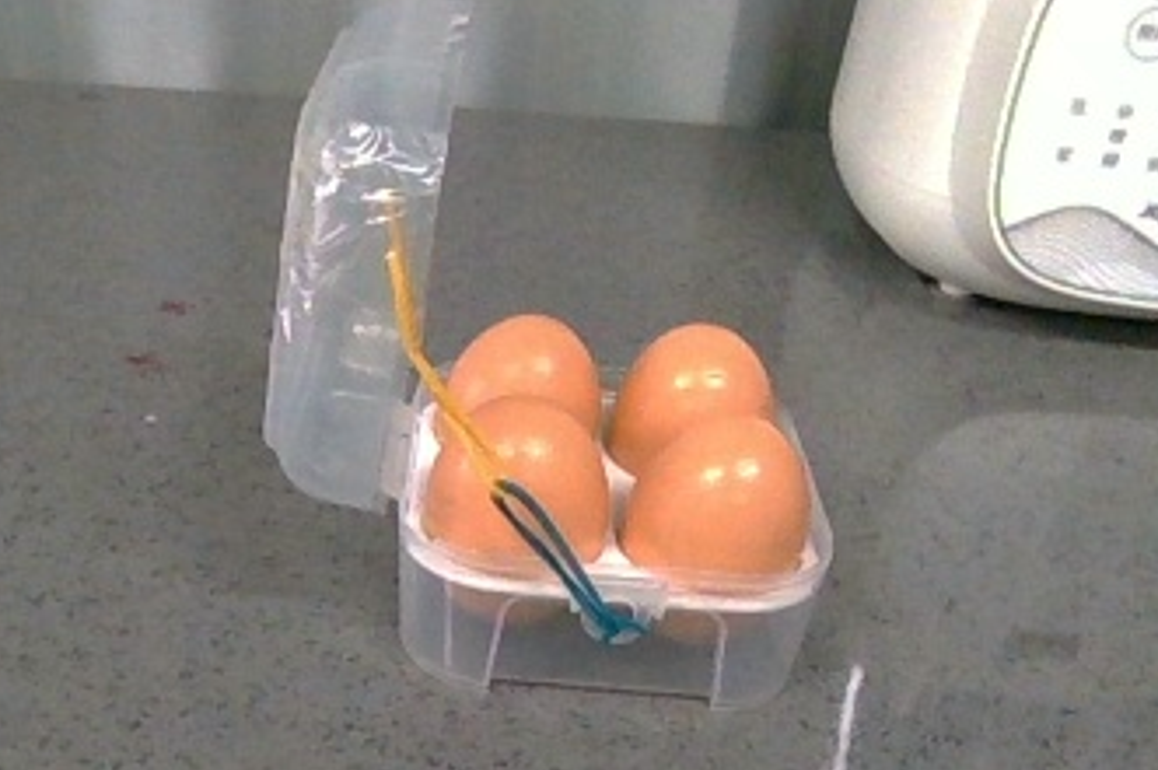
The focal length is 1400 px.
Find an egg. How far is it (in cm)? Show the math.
Pixel: (697, 376)
Opposite edges: (611, 419), (759, 357)
Size in pixels = √((759 - 611)² + (419 - 357)²) = 160 px
True size ≈ 4.0 cm
Depth = focal length · true size / size in pixels = 1400 · 4.0 / 160 = 35.0 cm
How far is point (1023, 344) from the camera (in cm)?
51.3
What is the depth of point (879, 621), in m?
0.358
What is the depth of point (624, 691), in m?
0.325
